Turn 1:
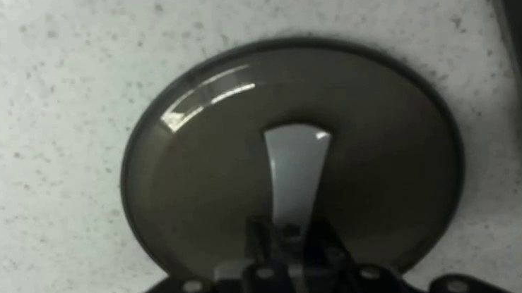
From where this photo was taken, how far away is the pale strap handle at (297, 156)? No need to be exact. 158 mm
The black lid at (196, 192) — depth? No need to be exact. 167 mm
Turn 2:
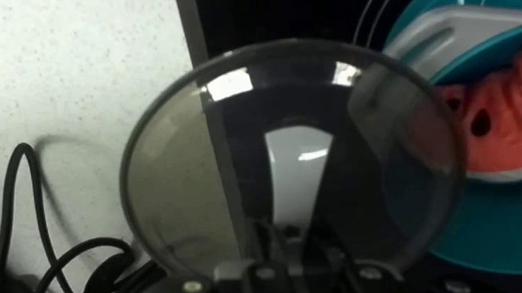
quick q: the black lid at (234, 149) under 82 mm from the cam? nope
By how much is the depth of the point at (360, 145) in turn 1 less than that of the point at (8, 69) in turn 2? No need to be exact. 135 mm
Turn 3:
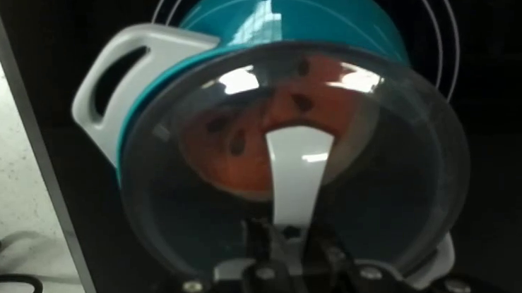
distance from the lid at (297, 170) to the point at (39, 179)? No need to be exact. 223 mm
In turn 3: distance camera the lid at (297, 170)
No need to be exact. 156 mm
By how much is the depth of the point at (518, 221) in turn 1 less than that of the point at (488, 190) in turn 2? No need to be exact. 62 mm
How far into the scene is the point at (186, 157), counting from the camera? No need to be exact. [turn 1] 161 mm
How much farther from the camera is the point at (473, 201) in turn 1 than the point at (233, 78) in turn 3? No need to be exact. 39 mm
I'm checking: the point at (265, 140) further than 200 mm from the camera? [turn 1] nope
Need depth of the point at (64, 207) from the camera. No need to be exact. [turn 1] 182 mm
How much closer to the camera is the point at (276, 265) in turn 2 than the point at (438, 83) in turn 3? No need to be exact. 116 mm
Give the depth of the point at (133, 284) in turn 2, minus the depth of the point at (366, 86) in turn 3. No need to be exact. 165 mm
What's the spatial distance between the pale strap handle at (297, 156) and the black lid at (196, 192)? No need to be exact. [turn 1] 35 mm
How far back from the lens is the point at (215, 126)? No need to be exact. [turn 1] 157 mm
